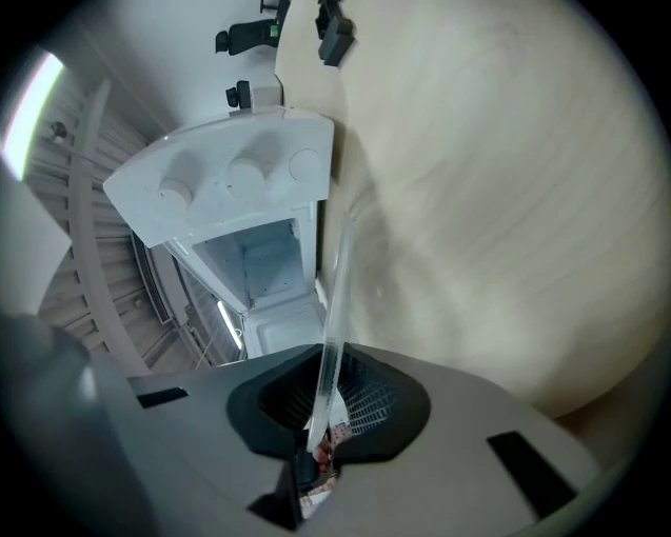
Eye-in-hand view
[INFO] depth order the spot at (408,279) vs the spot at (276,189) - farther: spot at (276,189)
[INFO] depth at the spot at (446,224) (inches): 3.5
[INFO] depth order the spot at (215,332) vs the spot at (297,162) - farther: spot at (215,332)
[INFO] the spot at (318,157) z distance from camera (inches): 5.8
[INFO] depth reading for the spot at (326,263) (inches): 14.2
